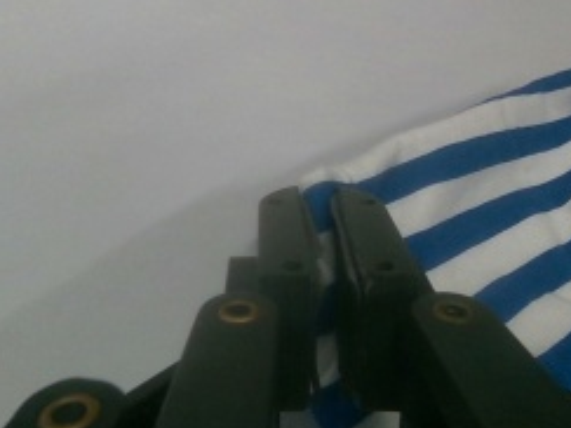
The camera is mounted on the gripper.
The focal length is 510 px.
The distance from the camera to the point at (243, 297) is 3 in.
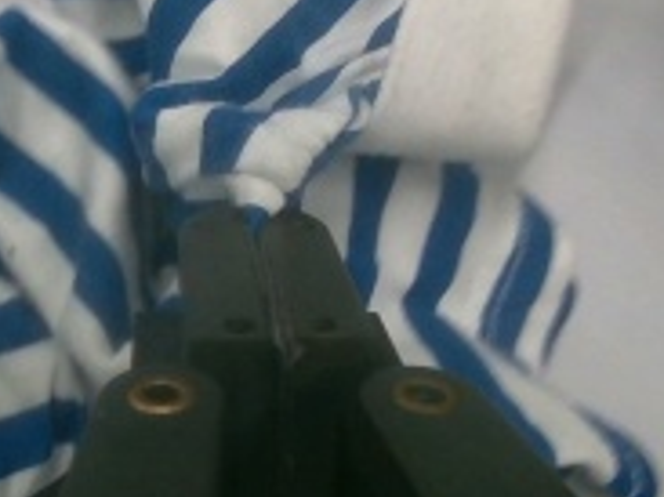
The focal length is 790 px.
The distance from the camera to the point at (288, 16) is 6 in.
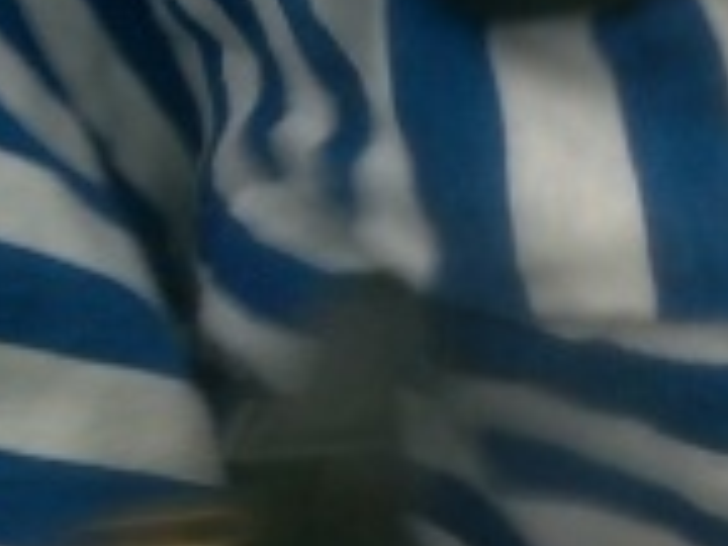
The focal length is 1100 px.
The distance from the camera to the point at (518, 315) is 3 in.
